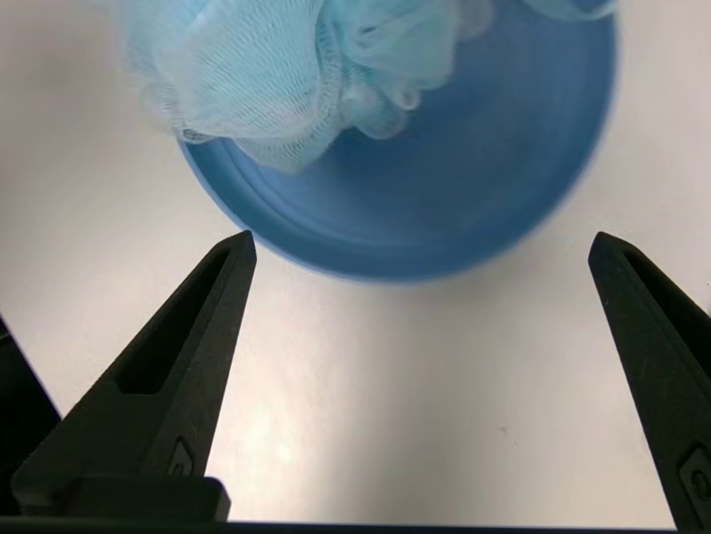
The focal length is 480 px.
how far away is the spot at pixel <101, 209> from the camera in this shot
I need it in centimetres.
~24.2 cm
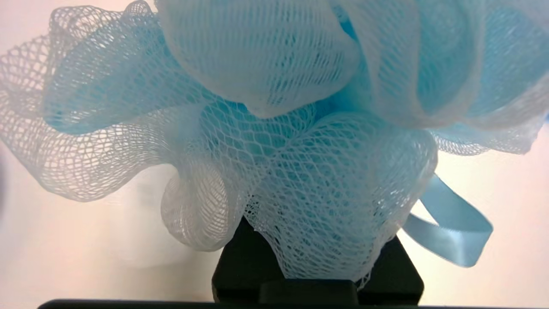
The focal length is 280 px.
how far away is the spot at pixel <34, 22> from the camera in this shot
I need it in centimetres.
~27.7 cm
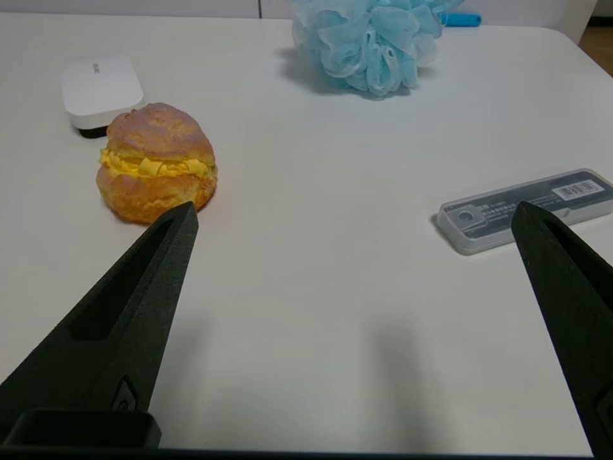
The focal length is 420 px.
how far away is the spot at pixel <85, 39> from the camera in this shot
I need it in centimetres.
~52.0 cm
